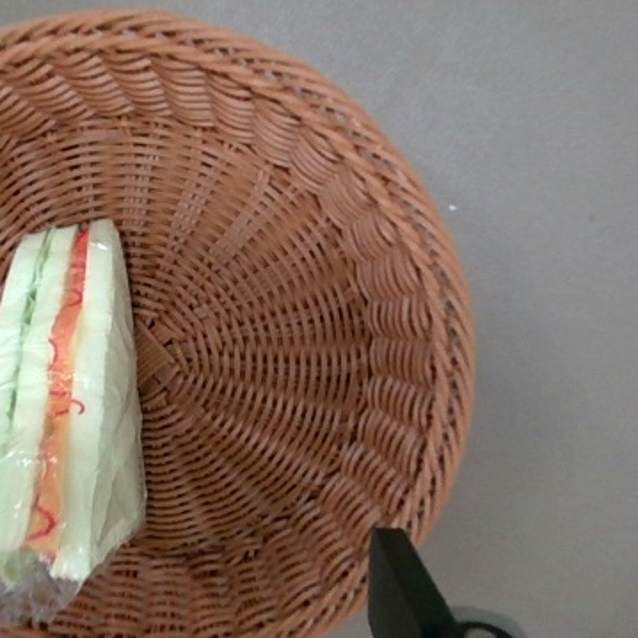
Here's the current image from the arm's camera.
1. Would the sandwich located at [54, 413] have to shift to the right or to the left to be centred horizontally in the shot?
right
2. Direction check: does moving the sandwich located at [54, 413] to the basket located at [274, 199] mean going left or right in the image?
right
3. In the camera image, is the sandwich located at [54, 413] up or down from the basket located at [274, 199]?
down
